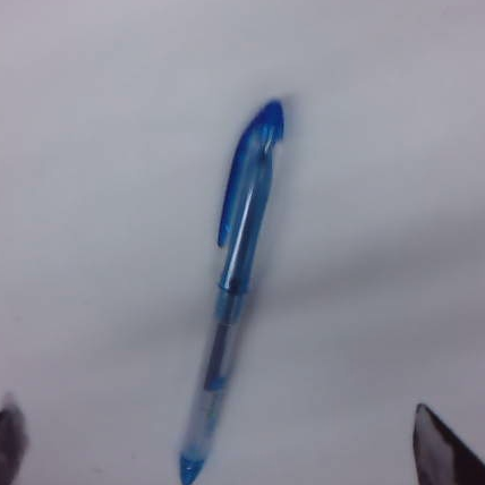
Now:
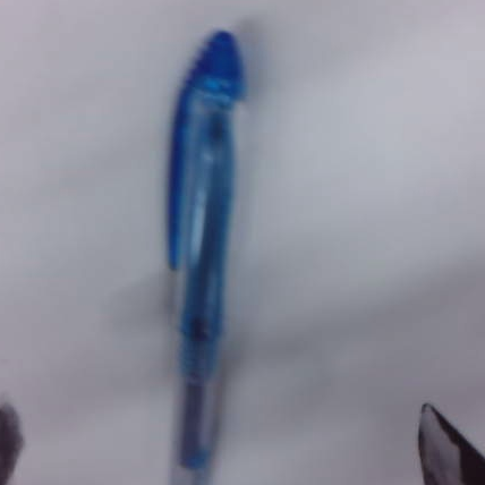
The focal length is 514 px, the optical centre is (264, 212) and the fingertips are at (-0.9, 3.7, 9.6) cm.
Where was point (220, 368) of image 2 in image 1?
[245, 310]
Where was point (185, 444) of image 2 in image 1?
[209, 373]
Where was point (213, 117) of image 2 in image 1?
[262, 149]
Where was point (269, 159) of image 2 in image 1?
[295, 179]
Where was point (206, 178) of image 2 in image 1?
[253, 186]
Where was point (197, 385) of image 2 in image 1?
[225, 325]
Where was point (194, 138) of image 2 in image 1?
[248, 161]
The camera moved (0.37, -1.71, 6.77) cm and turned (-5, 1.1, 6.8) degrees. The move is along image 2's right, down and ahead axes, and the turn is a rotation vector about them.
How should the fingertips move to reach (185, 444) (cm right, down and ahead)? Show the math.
In image 1: (209, 373)
Lens distortion: small
With the camera's turn undone = (209, 373) rotated by (5, -1.1, -6.8) degrees = (217, 331)
Disparity in y = 331 - 444 = -113 px
Pixels from centre = 331 - 212 = 119 px
Depth = (focal length * move down - pixels from centre * move ahead) / disparity = (514 * (-1.71) - 119 * 6.77) / (-113) = (-878.94 - 805.63) / (-113) = -1684.57 / (-113) = 14.9 cm
Right of the camera = (x - centre x) * depth / focal length = (185 - 264) * 14.9 / 514 = -2.3 cm
Down from the camera = (y - centre y) * depth / focal length = (444 - 212) * 14.9 / 514 = 6.7 cm
From the fingertips = (right, down, depth) - fingertips = (-2.3, 6.7, 14.9) - (-0.9, 3.7, 9.6) = (-1.4, 3.0, 5.3) cm
Between the fingers? no
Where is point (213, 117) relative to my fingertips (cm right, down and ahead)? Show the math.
In image 1: (262, 149)
Lens distortion: small
With the camera's turn undone = (262, 149) rotated by (5, -1.1, -6.8) degrees = (242, 104)
Disparity in x = 242 - 213 = 29 px
Pixels from centre = 242 - 264 = -22 px
Depth = (focal length * move right - pixels from centre * move ahead) / disparity = (514 * 0.37 - (-22) * 6.77) / 29 = (190.18 - (-148.94)) / 29 = 339.12 / 29 = 11.7 cm
Right of the camera = (x - centre x) * depth / focal length = (213 - 264) * 11.7 / 514 = -1.2 cm
Down from the camera = (y - centre y) * depth / focal length = (117 - 212) * 11.7 / 514 = -2.2 cm
From the fingertips = (right, down, depth) - fingertips = (-1.2, -2.2, 11.7) - (-0.9, 3.7, 9.6) = (-0.3, -5.9, 2.1) cm
Between the fingers? no
